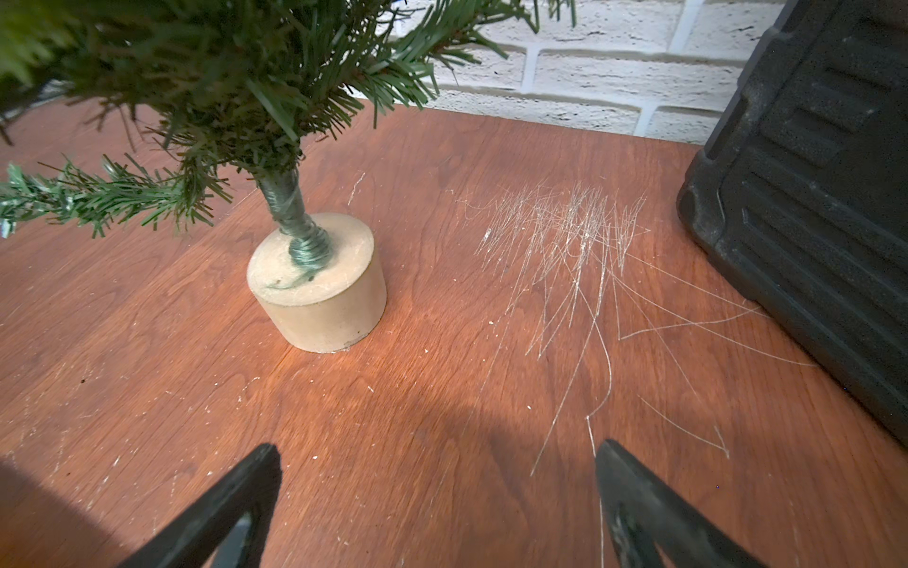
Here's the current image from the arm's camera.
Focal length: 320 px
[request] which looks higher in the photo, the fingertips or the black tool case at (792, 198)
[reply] the black tool case at (792, 198)
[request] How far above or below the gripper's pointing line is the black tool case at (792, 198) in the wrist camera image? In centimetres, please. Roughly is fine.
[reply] up: 5 centimeters
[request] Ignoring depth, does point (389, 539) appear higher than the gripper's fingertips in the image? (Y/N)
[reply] N
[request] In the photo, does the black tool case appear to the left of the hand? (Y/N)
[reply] N
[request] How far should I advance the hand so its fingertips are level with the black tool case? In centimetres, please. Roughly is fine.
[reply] roughly 11 centimeters
